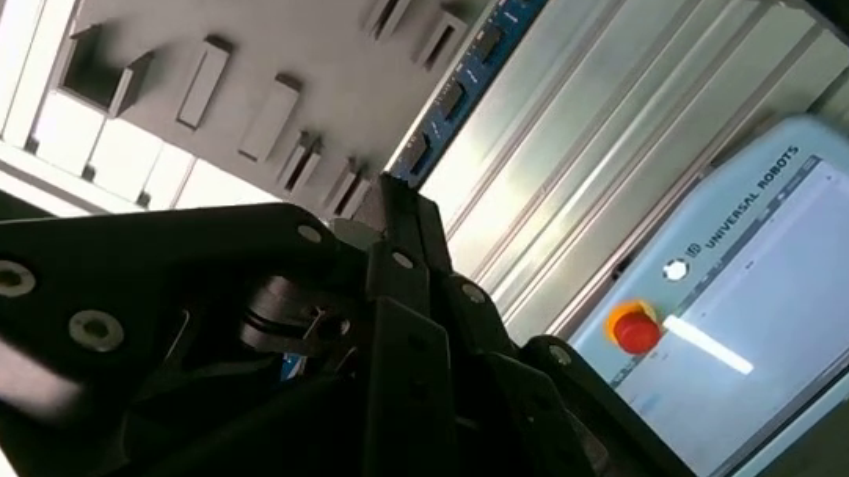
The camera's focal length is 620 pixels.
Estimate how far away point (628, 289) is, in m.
0.431
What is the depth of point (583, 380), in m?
0.118
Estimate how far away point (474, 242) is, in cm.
45.0
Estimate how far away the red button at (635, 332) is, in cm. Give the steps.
Real size ≈ 3.0 cm
Endpoints: (620, 317), (651, 348)
Size in pixels = √((651 − 620)² + (348 − 317)²) = 44 px
Distance = focal length × real size ÷ size in pixels = 620 × 3.0 ÷ 44 = 42.3 cm
